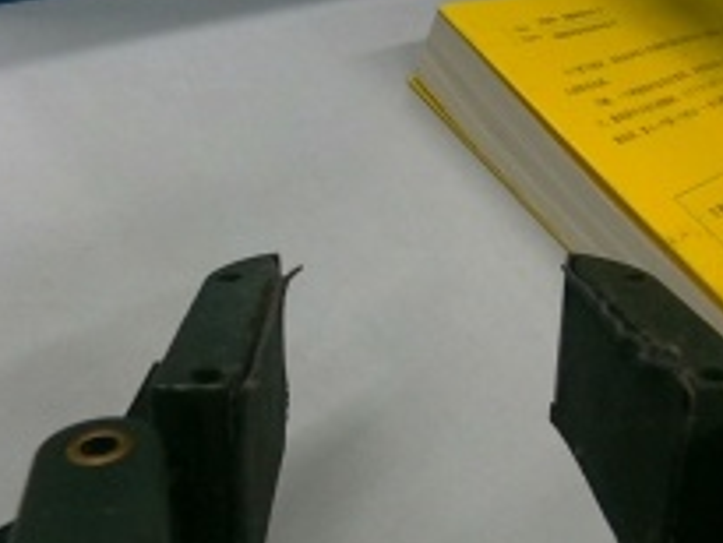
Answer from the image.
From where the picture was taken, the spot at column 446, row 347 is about 15.3 cm away.
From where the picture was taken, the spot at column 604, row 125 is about 17.7 cm away.
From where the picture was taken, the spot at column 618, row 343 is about 8.3 cm away.
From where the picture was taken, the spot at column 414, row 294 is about 15.9 cm away.
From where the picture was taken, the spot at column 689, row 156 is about 18.0 cm away.
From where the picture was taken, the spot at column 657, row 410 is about 7.5 cm away.
